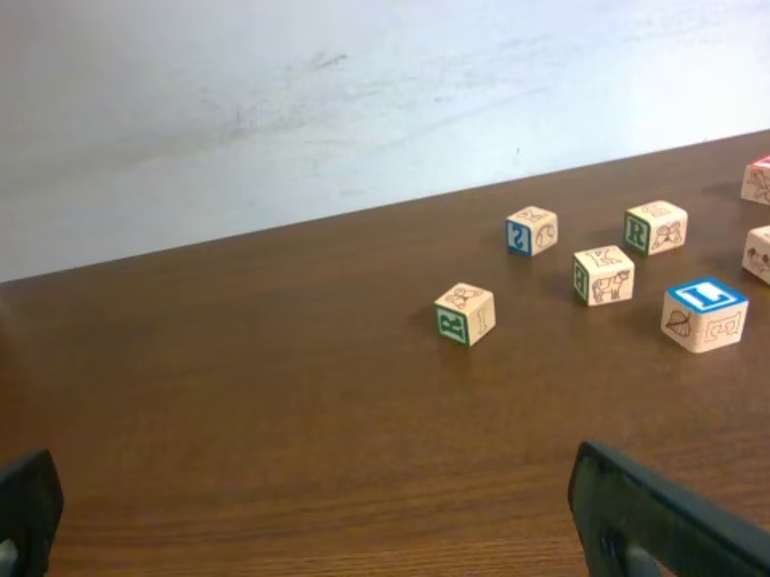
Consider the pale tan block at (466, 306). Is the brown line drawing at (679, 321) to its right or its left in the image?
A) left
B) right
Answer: B
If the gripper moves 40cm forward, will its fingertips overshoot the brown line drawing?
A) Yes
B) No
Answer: A
